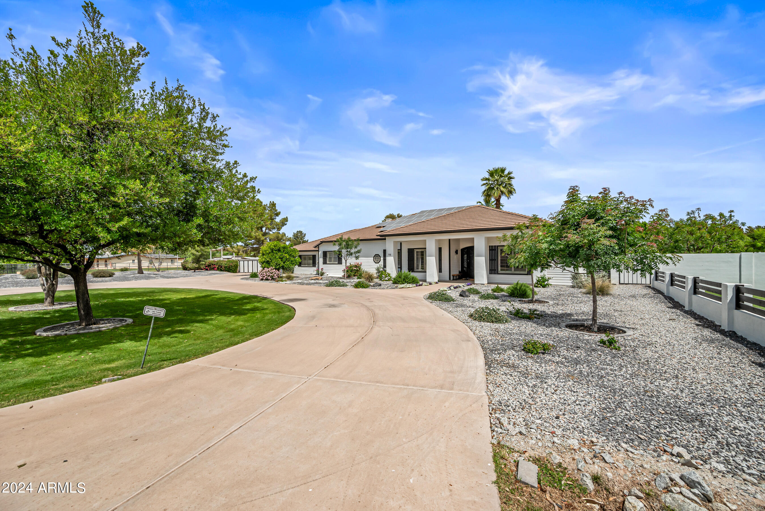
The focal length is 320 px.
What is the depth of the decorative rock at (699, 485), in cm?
282.8
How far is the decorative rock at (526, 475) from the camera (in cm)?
300.8
